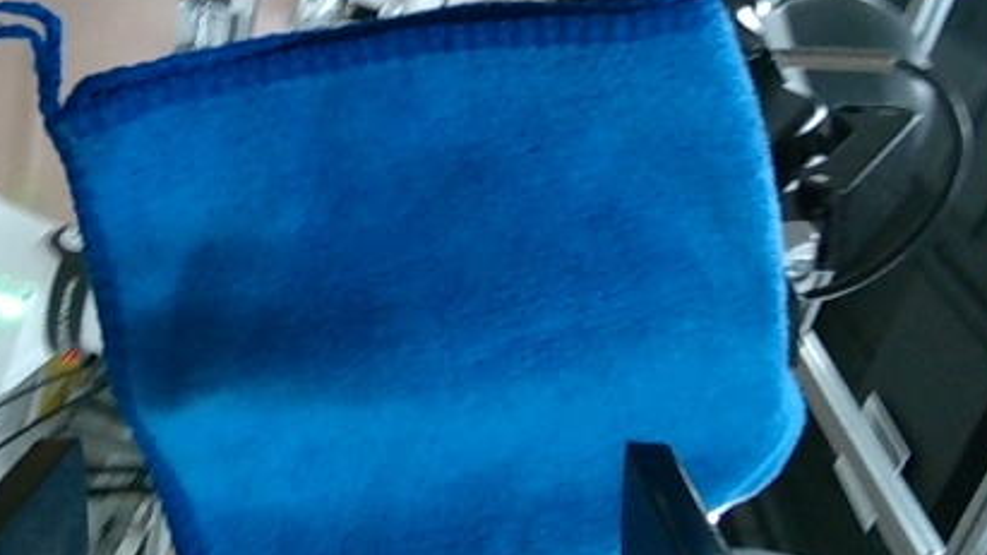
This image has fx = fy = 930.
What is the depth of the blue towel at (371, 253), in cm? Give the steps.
True size: about 13.3 cm
Endpoints: (105, 340), (761, 128)
Apparent size = sqrt((761 - 105)^2 + (340 - 128)^2) = 689 px
Depth = focal length * true size / apparent size = 930 * 13.3 / 689 = 18.0 cm
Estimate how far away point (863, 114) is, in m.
0.361
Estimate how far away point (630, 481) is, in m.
0.144
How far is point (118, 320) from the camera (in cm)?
16.9
